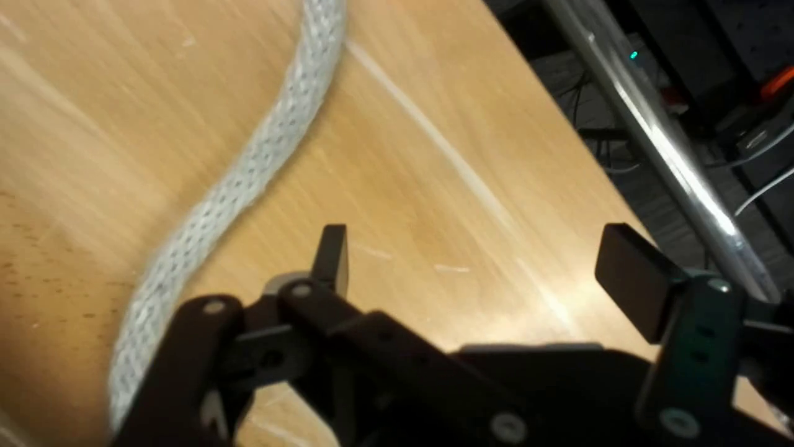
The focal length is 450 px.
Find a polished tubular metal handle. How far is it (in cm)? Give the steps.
Pixel: (660, 136)
Edges: (648, 159), (685, 135)
Span in the image = sqrt((685 - 648)**2 + (159 - 135)**2) = 44 px
Actual span ~ 2.4 cm
Depth = focal length * actual span / span in the image = 450 * 2.4 / 44 = 24.5 cm
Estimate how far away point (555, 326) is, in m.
0.24
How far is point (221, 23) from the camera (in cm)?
18.3
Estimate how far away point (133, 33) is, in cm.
17.8
